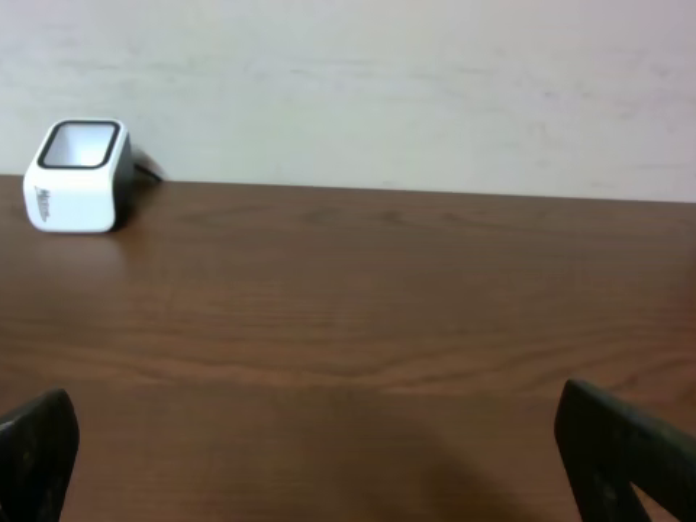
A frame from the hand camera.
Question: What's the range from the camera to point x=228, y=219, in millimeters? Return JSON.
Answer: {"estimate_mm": 516}

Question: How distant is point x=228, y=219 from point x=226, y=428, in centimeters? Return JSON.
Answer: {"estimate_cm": 28.3}

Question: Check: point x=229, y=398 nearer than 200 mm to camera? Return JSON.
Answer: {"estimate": false}

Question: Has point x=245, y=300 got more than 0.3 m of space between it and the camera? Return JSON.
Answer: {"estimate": true}

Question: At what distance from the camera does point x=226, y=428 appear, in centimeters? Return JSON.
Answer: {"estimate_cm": 28.3}

